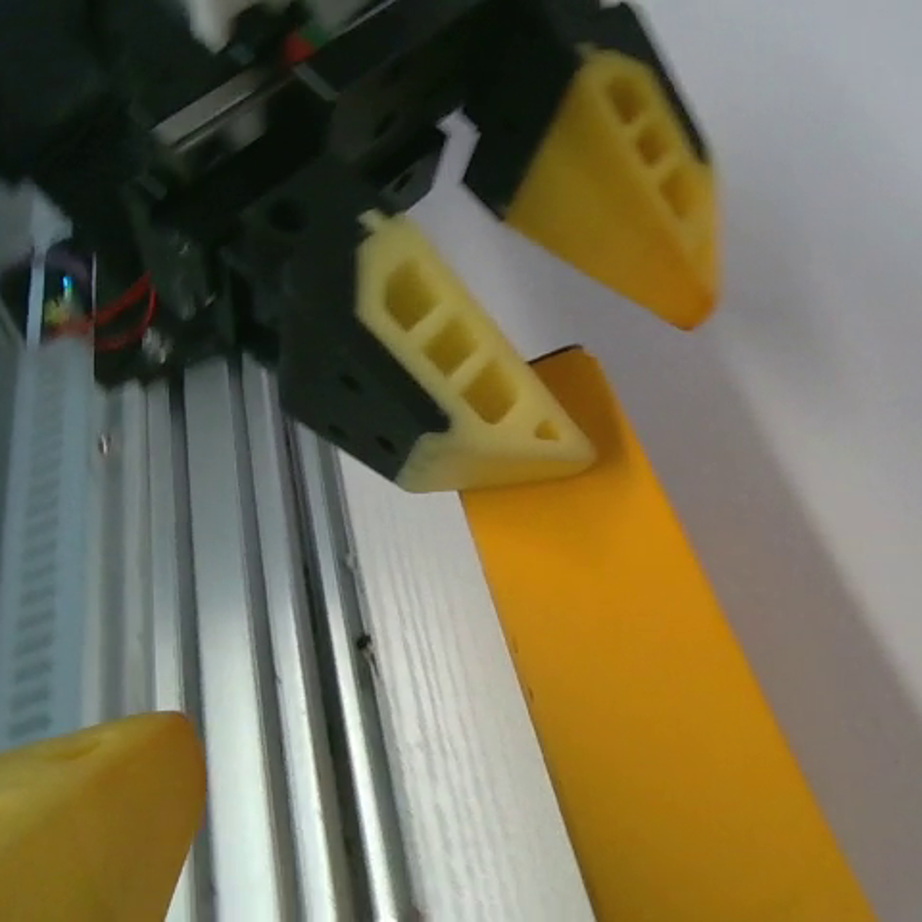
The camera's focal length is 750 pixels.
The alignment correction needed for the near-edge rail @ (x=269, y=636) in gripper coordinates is 11cm left and 11cm down.
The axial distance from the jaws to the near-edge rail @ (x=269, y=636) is 15cm.
